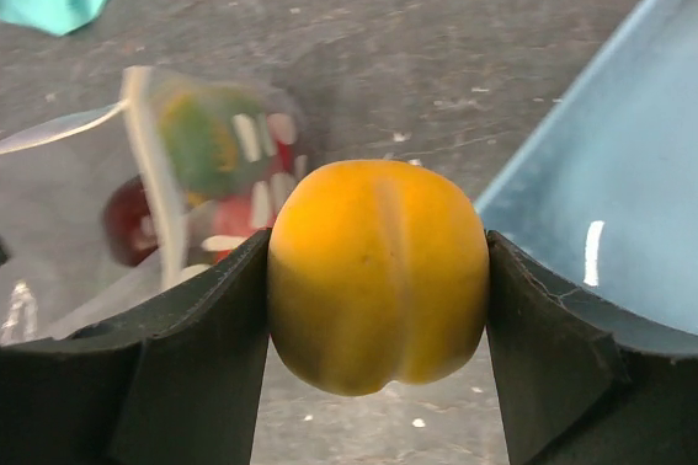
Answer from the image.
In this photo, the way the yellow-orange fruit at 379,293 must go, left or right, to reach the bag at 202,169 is left.
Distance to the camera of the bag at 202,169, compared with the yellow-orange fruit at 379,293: farther.
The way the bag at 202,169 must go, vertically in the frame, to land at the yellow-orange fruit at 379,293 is down.
